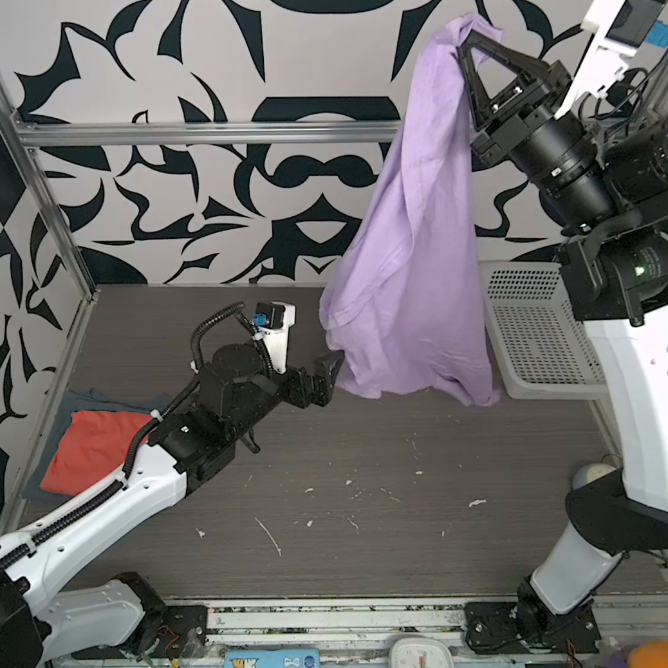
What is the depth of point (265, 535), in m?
0.85
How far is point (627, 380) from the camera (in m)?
0.43
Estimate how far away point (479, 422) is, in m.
0.94
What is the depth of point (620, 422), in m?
0.45
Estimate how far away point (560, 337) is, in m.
1.13
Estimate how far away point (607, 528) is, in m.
0.48
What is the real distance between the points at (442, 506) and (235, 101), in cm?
84.6
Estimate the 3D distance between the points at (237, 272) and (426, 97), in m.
0.86
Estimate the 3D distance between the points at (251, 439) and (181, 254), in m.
0.68
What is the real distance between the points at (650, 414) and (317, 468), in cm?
60.9
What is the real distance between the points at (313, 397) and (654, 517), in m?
0.39
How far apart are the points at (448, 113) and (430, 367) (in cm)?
48.1
